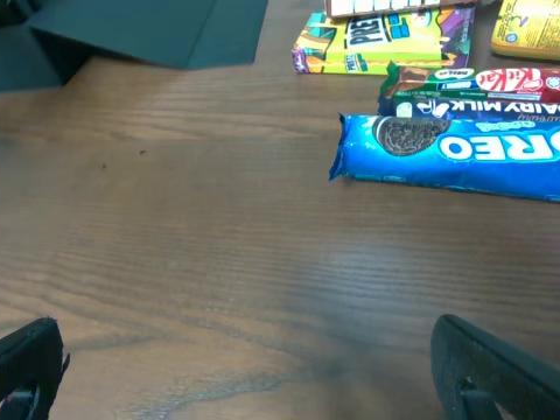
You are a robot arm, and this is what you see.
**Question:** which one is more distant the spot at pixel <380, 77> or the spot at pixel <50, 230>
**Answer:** The spot at pixel <380, 77>.

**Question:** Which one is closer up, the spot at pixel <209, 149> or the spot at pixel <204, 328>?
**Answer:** The spot at pixel <204, 328>.

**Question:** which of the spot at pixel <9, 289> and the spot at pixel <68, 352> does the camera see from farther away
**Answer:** The spot at pixel <9, 289>.

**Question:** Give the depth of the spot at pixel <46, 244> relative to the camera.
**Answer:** ~11 in.

